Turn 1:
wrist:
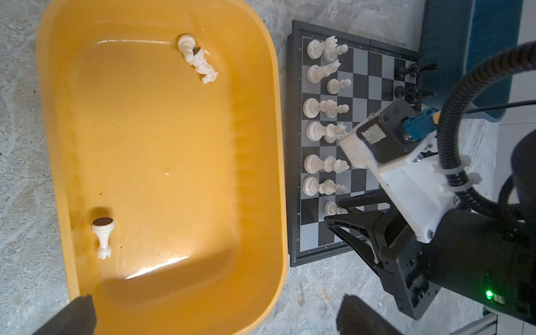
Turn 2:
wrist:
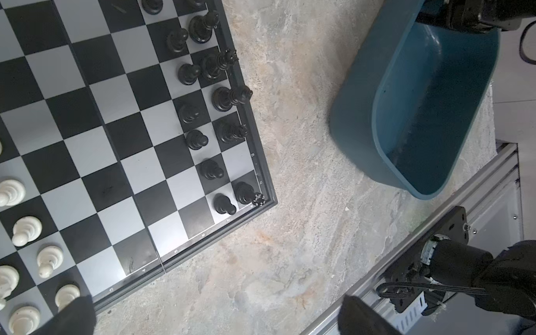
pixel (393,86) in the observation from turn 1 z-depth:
39.8 cm
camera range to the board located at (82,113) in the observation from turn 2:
16.4 cm
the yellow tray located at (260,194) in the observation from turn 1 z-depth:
24.6 cm
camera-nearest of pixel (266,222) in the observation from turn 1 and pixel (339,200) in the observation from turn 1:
pixel (266,222) in the observation from turn 1
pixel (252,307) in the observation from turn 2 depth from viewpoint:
29.9 cm
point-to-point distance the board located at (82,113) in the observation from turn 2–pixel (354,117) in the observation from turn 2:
25.8 cm
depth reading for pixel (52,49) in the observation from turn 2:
14.9 cm
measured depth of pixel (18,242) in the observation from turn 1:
16.2 cm
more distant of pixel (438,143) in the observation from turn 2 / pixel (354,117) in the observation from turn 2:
pixel (438,143) in the observation from turn 2
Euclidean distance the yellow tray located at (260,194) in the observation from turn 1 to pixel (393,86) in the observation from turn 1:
26.4 cm
